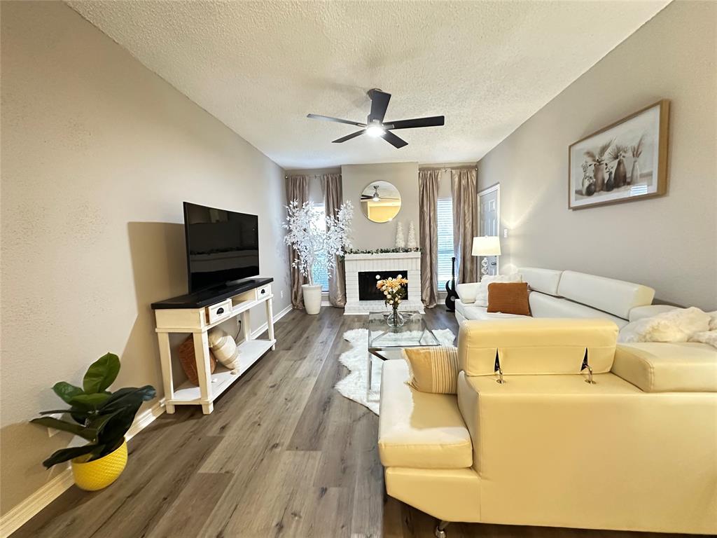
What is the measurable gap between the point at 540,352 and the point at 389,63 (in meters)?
2.35

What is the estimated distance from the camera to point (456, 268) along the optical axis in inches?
227

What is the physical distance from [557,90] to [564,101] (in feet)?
0.42

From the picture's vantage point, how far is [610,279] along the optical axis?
7.74ft

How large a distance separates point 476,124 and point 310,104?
2.14 metres

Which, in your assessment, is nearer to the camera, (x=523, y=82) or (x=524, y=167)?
(x=523, y=82)

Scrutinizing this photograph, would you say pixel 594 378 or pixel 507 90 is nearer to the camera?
pixel 594 378

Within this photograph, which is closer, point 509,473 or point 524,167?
point 509,473

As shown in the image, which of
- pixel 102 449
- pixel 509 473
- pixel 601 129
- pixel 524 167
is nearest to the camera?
pixel 509 473

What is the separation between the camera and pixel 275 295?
499cm

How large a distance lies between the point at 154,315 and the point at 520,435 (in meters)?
2.60

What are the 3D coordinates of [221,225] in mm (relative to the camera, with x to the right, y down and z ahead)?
(-1336, -420, 2852)

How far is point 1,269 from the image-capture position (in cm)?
140

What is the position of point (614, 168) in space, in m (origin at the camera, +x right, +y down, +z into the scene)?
(2.08, -0.82, 2.38)

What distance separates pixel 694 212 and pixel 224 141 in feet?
13.8

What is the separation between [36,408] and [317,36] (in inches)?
109

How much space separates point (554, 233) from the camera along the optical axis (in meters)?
3.31

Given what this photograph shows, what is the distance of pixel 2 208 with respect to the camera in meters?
1.41

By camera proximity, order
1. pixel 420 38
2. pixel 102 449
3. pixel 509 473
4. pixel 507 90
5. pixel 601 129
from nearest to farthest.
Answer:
pixel 509 473
pixel 102 449
pixel 420 38
pixel 601 129
pixel 507 90

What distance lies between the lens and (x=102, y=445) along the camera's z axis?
163 cm

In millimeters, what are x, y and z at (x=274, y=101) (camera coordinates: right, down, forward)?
(-848, -1678, 2936)

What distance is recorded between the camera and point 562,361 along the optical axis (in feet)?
4.07

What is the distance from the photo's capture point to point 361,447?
1.93 metres
